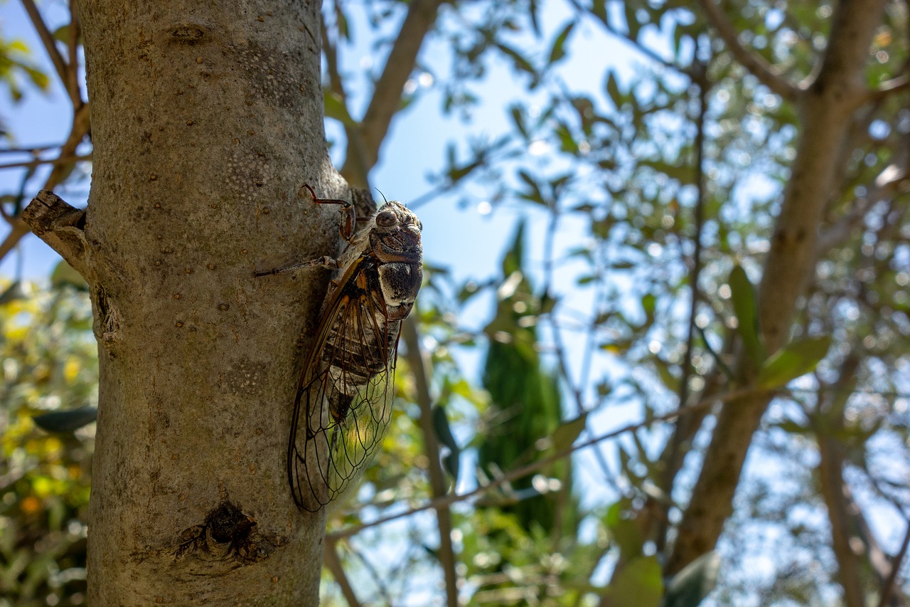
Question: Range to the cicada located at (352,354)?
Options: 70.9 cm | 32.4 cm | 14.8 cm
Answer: 14.8 cm

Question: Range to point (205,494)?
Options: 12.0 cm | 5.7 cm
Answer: 12.0 cm

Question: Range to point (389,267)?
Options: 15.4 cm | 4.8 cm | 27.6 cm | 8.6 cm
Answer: 15.4 cm

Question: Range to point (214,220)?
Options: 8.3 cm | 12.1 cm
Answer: 12.1 cm

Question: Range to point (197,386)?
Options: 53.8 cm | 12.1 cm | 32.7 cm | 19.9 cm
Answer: 12.1 cm

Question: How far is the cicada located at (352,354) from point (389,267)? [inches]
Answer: 0.6 in

